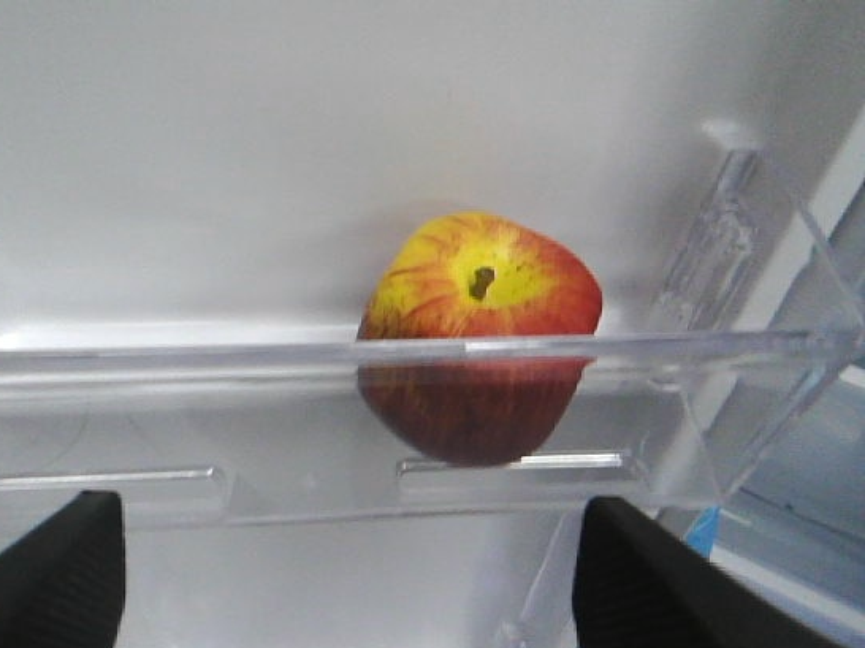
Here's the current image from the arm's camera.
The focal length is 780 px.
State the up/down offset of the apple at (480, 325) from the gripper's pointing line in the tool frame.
On the wrist cam picture, the apple at (480, 325) is away from where the fingers aim, vertically, by 0.005 m up.
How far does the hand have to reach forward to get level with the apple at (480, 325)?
The approach-axis offset between the TCP and the apple at (480, 325) is 0.090 m.
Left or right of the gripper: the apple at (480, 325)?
Aligning the TCP with the apple at (480, 325) requires a shift to the right.
